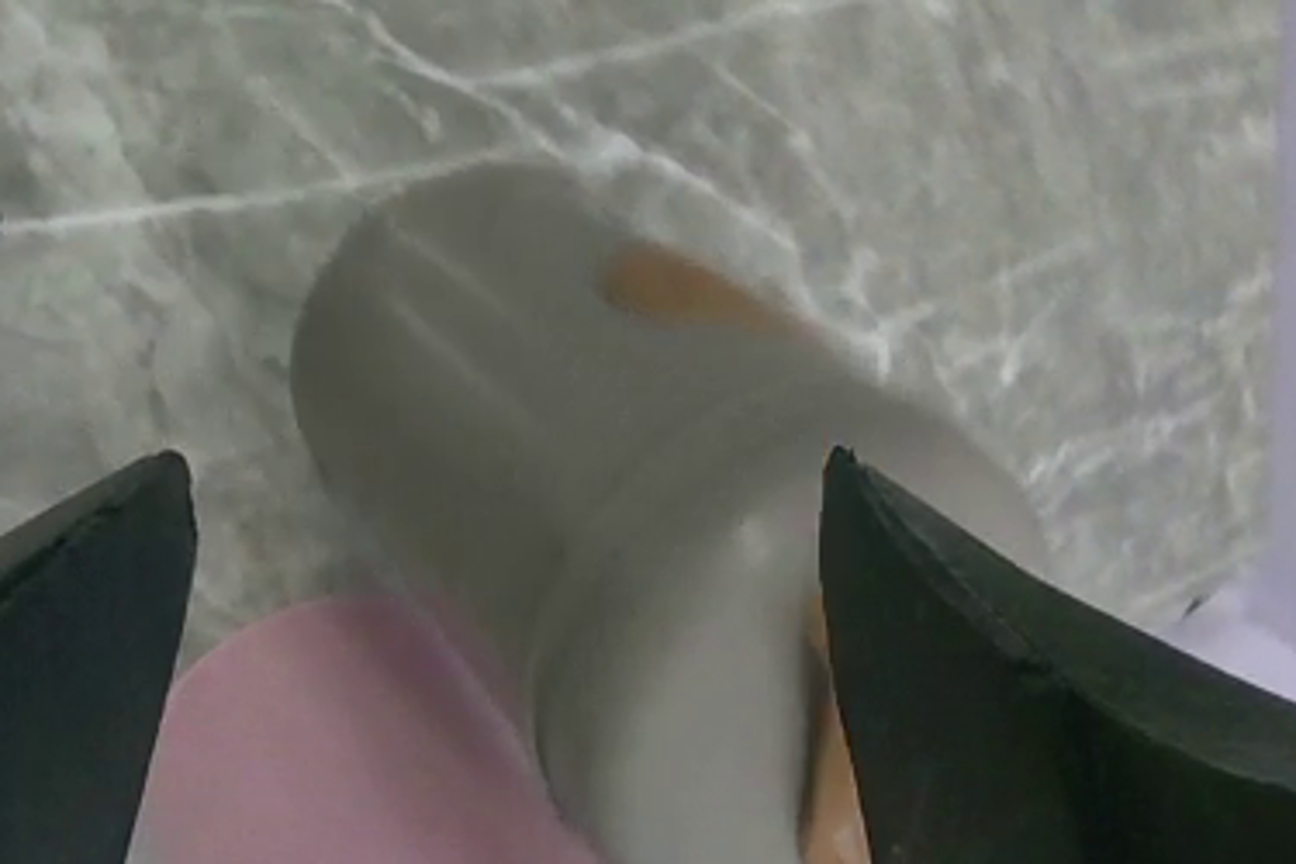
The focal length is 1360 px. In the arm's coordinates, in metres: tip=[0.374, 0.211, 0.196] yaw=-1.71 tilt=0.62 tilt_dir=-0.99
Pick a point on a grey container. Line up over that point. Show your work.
Grey container: pixel (623, 561)
Where the gripper would land: (120, 37)
Error right in the picture ≈ 0.047 m
Error up in the picture ≈ -0.063 m
Picture right, in the arm's axes = (cos(yaw), sin(yaw)) = (cos(-1.71), sin(-1.71)) = (-0.139, -0.990)
Picture up, in the arm's axes = (-sin(yaw), cos(yaw)) = (0.990, -0.139)
Move = error right · picture right + error up · picture up = 0.047 · (-0.139, -0.990) + (-0.063) · (0.990, -0.139) = (-0.069, -0.038) m
Goal = tip + move = (0.374, 0.211) + (-0.069, -0.038) = (0.305, 0.173) m
Length of the move = √((-0.069)² + (-0.038)²) = 0.079 m
Lined up before the move (within 0.02 m)? 0.079 ≥ 0.02, so no
